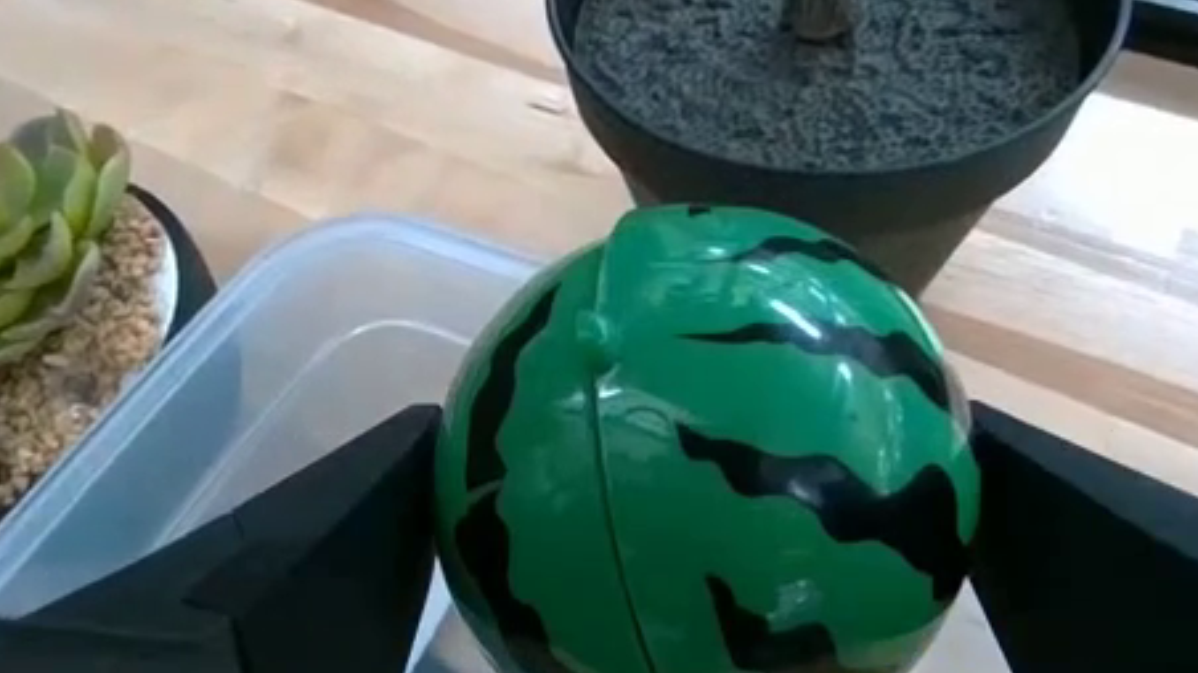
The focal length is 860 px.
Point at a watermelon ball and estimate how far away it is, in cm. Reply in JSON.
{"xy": [708, 480], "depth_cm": 7.5}
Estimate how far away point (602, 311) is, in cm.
8.4
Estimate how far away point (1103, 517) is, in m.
0.075
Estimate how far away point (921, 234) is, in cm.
17.4
